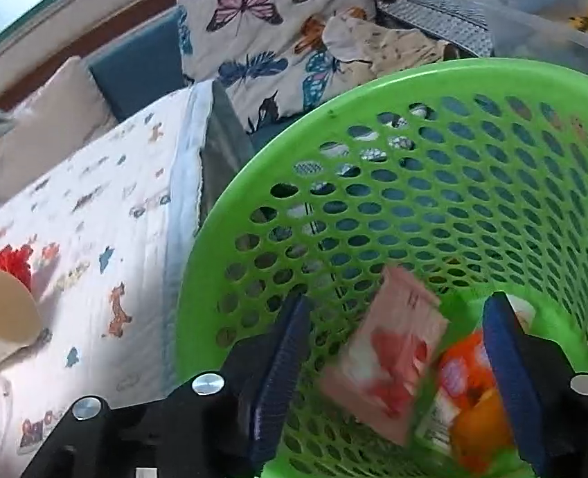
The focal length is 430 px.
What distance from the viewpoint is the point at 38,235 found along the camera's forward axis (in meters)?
0.456

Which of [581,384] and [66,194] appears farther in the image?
[66,194]

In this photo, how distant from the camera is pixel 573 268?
274 mm

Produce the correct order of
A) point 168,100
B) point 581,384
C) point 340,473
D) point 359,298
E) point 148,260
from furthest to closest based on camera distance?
point 168,100
point 359,298
point 148,260
point 340,473
point 581,384

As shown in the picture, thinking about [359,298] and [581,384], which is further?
[359,298]

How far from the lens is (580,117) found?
18.8 centimetres

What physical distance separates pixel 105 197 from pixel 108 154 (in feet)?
0.430

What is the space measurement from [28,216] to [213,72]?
30.12 inches

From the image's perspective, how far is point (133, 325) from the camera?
273mm

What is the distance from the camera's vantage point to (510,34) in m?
0.582

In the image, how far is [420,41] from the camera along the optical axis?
0.933m

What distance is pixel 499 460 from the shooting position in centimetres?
24.0

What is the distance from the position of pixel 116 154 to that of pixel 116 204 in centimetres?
14.0

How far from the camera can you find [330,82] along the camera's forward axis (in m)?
1.021

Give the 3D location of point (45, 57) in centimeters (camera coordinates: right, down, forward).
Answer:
(-125.6, -79.3, 167.4)

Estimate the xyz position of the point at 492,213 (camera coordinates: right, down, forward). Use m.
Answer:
(0.158, -0.019, 0.314)

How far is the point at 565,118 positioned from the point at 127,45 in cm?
128.9
